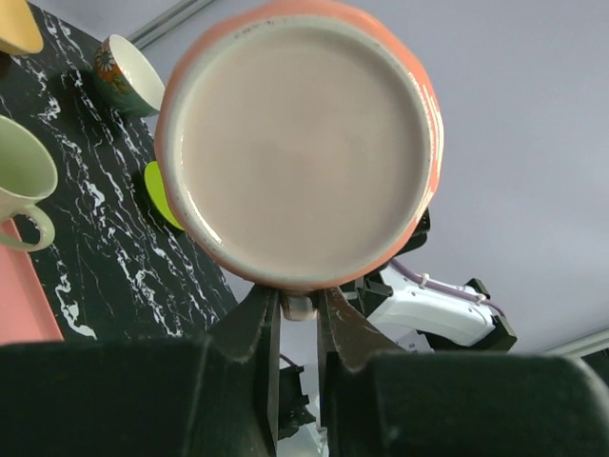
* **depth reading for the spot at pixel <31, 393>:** 0.03 m
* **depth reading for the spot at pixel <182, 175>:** 0.10 m
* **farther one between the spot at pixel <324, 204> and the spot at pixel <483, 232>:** The spot at pixel <483, 232>
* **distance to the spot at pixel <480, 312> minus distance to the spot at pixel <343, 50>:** 0.35 m
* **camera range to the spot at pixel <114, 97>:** 0.67 m
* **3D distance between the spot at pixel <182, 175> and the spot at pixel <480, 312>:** 0.43 m
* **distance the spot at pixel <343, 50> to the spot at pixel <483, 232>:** 0.81 m
